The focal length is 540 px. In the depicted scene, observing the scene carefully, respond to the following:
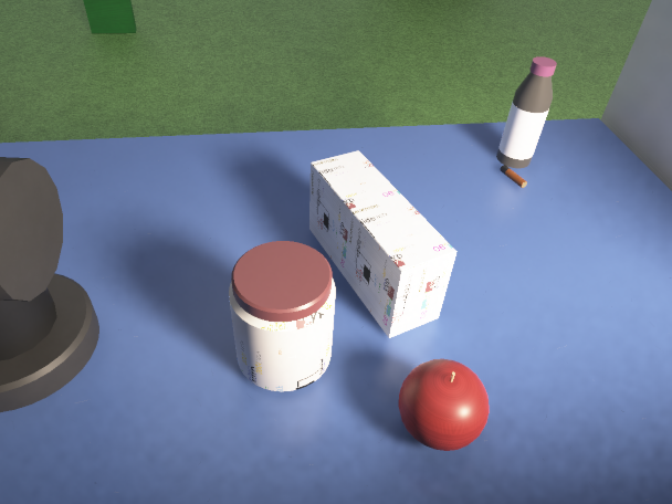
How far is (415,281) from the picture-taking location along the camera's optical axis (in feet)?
1.613

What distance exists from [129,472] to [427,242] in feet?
1.035

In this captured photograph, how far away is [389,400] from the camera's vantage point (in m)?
0.486

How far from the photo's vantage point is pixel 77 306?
1.648 feet

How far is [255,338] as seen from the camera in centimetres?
43.5

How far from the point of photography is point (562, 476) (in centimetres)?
44.2

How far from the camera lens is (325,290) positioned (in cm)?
43.0

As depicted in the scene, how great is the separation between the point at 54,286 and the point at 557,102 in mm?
2210

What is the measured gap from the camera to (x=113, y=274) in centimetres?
58.1

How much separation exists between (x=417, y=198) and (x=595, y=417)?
1.104 ft

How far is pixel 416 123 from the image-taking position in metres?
2.071

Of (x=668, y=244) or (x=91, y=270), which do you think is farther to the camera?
(x=668, y=244)

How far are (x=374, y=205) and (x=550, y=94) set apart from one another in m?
0.333

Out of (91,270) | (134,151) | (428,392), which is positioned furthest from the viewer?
(134,151)

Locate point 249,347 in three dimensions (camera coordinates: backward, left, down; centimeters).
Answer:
(-45.0, 7.2, 8.0)

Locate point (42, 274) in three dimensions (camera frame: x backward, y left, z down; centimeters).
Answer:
(-42.9, 23.2, 1.8)

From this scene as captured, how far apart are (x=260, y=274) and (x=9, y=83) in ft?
7.230

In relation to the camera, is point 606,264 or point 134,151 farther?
point 134,151

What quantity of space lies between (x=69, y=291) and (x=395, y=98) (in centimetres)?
188.1

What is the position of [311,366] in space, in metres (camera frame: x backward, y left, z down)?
(-0.469, 0.022, 0.099)

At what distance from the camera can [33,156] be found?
73.2 centimetres

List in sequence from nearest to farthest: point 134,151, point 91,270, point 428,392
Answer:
1. point 428,392
2. point 91,270
3. point 134,151
